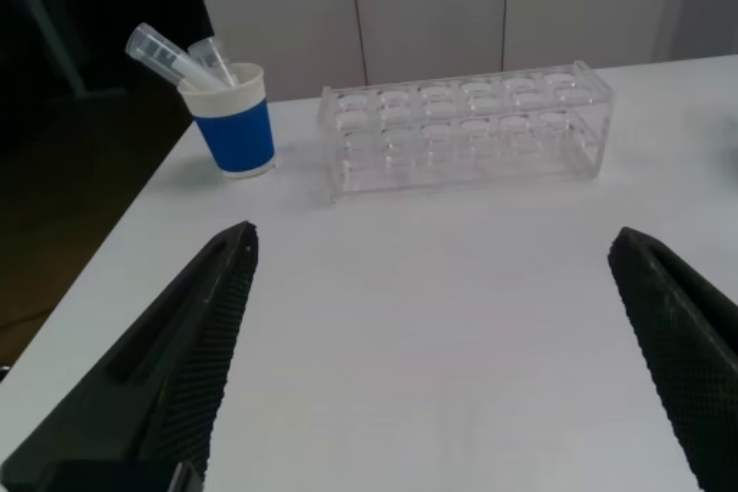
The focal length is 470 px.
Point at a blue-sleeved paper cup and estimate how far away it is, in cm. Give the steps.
Location: (231, 109)
Edges: (224, 91), (252, 175)
Apparent size = sqrt((252 - 224)**2 + (175 - 91)**2) = 89 px
Physical size ~ 8.6 cm
Distance = focal length * physical size / apparent size = 470 * 8.6 / 89 = 45.4 cm
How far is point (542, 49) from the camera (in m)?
1.241
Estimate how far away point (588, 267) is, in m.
0.322
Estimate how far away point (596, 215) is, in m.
0.365
